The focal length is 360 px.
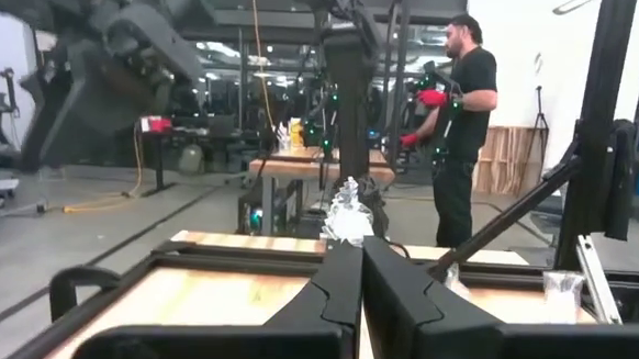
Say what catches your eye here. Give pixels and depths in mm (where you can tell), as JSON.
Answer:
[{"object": "person", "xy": [457, 121], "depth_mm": 2045}, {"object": "toothbrush wrappers", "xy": [350, 220]}]

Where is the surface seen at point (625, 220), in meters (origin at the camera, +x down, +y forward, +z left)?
(0.245, 2.065, -1.850)

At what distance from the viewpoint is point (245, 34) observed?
4.489 m

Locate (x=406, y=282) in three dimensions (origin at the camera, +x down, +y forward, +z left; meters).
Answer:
(0.021, 0.073, -0.018)

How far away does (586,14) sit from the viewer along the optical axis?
3.837m

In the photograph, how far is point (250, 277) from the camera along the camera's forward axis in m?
0.616

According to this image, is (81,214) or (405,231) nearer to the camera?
(405,231)

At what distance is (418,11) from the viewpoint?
14.683 feet

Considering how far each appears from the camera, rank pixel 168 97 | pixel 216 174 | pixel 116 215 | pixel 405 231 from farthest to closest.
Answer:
pixel 216 174, pixel 116 215, pixel 405 231, pixel 168 97

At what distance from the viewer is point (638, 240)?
306.9 cm

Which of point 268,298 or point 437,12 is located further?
point 437,12

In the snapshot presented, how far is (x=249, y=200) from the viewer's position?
2.560 meters

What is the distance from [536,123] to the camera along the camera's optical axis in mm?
4293

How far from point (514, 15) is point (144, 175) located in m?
5.051

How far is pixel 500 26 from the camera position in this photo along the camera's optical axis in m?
4.212

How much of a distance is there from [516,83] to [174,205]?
428.6 centimetres

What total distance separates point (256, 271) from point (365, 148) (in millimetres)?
290

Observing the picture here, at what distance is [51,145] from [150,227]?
10.964ft
